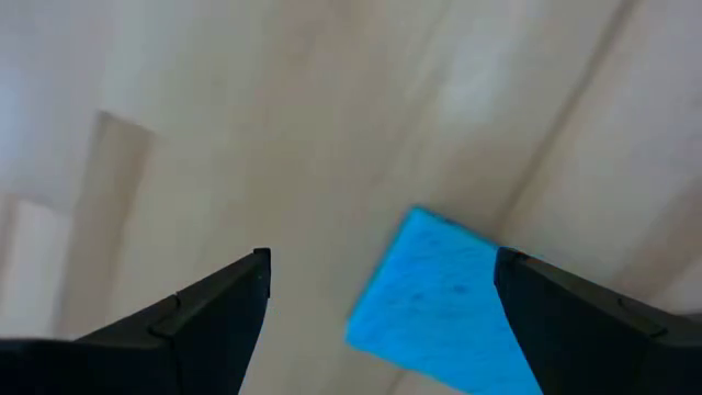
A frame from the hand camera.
> Of the spot at x=335, y=51 and the spot at x=160, y=256, which sits deeper in the scene? Answer in a sentence.
Of the spot at x=335, y=51 and the spot at x=160, y=256, the one farther from the camera is the spot at x=160, y=256.
> Of the spot at x=453, y=358 and the spot at x=308, y=47, which sits deeper in the scene? Answer in a sentence.
Of the spot at x=453, y=358 and the spot at x=308, y=47, the one farther from the camera is the spot at x=453, y=358.
> what depth is the spot at x=597, y=135 at
Answer in a sentence.
The spot at x=597, y=135 is at a depth of 0.132 meters.
> How far does the spot at x=355, y=116 lie from the point of view of this shot? Answer in a sentence.
The camera sees the spot at x=355, y=116 at a depth of 0.133 meters.
> How far from the spot at x=188, y=212 is the spot at x=335, y=51? Answer in a sentence.
Measured in 3D, the distance from the spot at x=335, y=51 to the spot at x=188, y=212 is 0.087 meters.
